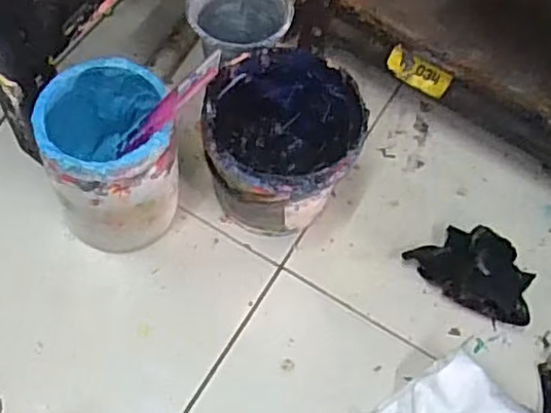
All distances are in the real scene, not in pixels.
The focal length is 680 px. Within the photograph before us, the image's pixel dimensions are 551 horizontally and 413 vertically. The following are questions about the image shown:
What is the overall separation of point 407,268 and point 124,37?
0.379m

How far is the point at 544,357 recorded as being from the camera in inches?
22.94

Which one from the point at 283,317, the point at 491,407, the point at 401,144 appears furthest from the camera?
the point at 401,144

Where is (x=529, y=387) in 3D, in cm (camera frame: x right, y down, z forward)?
(21.2, 15.1, 57.4)

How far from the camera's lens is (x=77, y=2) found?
53.4 centimetres

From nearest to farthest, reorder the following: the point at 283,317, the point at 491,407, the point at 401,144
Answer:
the point at 491,407 → the point at 283,317 → the point at 401,144

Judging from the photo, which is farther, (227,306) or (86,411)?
(227,306)

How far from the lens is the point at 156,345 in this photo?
1.819 ft

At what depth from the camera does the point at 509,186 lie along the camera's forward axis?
66.4cm

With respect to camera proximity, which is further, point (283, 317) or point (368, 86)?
point (368, 86)

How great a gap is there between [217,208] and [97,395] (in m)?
0.193

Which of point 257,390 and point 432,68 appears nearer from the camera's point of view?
point 257,390

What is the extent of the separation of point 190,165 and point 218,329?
0.157m

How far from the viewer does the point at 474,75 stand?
611 mm

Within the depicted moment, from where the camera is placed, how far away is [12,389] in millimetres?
524

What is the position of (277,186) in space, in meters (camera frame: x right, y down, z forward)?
(0.001, -0.015, 0.505)

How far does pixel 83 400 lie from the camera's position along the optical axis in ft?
1.730

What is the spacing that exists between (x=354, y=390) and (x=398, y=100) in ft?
0.998

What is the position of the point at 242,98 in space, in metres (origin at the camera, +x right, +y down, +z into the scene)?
(-0.030, -0.098, 0.614)

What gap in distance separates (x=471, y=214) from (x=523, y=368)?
0.145 m

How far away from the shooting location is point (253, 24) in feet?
2.085

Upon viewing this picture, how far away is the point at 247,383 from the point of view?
545 mm

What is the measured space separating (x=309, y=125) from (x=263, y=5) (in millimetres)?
120
